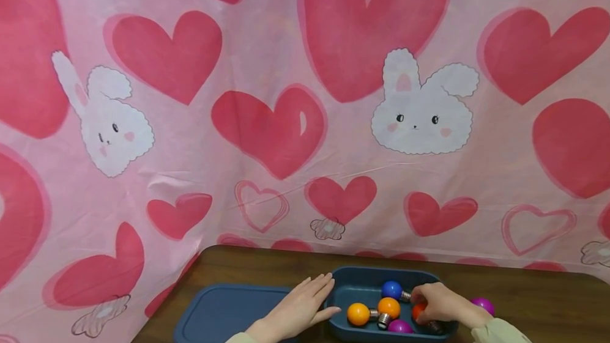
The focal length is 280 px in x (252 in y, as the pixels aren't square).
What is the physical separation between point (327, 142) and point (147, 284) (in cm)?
45.1

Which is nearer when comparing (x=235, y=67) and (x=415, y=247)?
(x=235, y=67)

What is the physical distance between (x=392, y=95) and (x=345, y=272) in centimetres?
44.0

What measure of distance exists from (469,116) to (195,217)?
2.023 ft

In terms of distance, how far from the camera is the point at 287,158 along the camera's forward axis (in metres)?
0.604

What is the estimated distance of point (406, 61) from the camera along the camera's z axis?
0.477m

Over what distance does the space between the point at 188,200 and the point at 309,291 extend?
0.345m

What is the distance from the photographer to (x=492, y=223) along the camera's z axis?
597 millimetres

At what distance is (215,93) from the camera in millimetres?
527

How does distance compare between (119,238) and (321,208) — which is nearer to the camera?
(119,238)

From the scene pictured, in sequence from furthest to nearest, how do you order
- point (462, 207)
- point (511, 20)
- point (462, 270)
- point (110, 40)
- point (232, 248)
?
1. point (232, 248)
2. point (462, 270)
3. point (462, 207)
4. point (110, 40)
5. point (511, 20)

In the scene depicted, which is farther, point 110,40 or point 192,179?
point 192,179

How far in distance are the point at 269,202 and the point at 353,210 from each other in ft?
0.663

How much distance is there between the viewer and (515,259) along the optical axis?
639mm

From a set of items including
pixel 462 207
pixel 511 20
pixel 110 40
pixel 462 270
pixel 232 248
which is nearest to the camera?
pixel 511 20

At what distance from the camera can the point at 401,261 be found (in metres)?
0.704

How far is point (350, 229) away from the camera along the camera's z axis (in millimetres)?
675

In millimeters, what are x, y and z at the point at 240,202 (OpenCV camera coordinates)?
(-160, 87, 714)

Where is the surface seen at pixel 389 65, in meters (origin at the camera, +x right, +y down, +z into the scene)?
(0.144, -0.200, 0.483)

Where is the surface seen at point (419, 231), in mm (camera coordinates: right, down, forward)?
(264, 152, 629)

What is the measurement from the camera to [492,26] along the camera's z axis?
0.418m

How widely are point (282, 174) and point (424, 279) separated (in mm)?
399

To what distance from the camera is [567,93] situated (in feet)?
1.489
